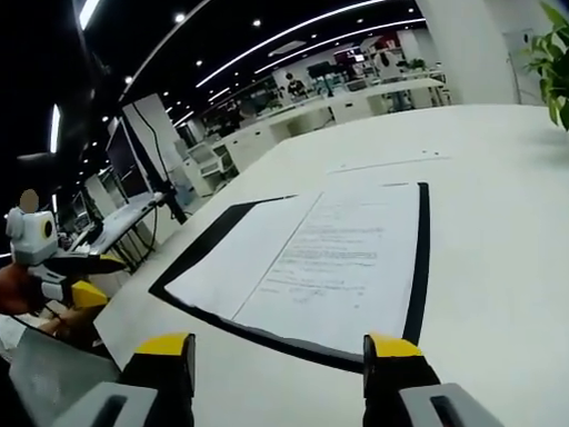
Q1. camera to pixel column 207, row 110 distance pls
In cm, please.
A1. The camera is 503.6 centimetres from pixel column 207, row 110.

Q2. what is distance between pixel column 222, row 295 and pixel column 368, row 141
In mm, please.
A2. It comes to 600 millimetres.

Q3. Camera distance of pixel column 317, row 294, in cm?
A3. Its depth is about 24.0 centimetres.

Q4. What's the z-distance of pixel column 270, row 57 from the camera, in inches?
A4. Somewhere near 196.8 inches.

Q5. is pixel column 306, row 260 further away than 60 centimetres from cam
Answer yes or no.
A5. no

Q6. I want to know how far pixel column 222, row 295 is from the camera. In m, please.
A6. 0.303 metres or so.

